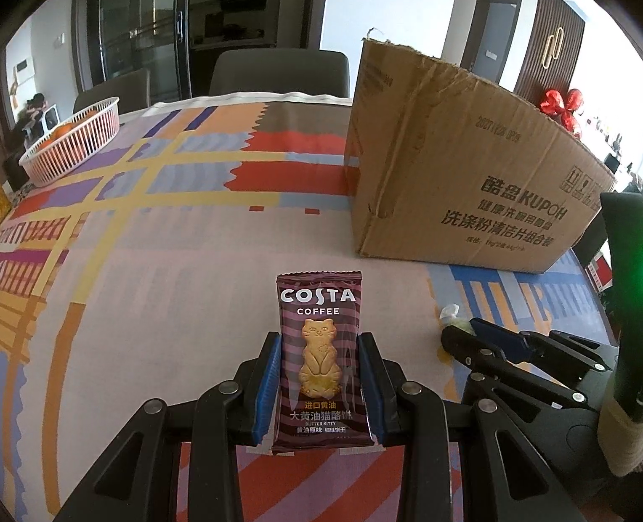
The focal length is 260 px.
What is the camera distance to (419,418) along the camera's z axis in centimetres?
6.0

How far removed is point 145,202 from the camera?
225 millimetres

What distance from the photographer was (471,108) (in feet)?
0.33

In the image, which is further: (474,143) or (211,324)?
(211,324)

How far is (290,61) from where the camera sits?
536mm

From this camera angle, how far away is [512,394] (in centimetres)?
7.7

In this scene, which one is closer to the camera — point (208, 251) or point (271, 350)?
point (271, 350)

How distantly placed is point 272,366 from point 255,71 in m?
0.72

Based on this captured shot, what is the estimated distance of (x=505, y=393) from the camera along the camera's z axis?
0.263 ft

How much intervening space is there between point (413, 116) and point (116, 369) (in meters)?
0.23

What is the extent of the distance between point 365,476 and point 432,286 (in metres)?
0.15

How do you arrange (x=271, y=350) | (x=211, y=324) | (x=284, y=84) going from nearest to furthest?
1. (x=271, y=350)
2. (x=211, y=324)
3. (x=284, y=84)

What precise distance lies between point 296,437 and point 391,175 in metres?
0.14

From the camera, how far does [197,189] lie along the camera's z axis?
0.24 meters

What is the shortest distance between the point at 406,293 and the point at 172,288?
17.4 cm

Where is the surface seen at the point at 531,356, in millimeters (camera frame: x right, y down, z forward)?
(129, 56, 111)

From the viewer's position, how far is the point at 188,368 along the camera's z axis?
13.4 centimetres

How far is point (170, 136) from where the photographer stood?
33.3 cm

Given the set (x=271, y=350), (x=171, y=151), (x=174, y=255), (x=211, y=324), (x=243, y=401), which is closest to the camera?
(x=243, y=401)

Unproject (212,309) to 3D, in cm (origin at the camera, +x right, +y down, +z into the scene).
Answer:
(-7.4, 3.2, 16.2)

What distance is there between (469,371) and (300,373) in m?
0.12

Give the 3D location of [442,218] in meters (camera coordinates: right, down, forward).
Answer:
(0.083, -0.030, 0.163)

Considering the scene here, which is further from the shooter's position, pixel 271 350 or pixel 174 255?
pixel 174 255
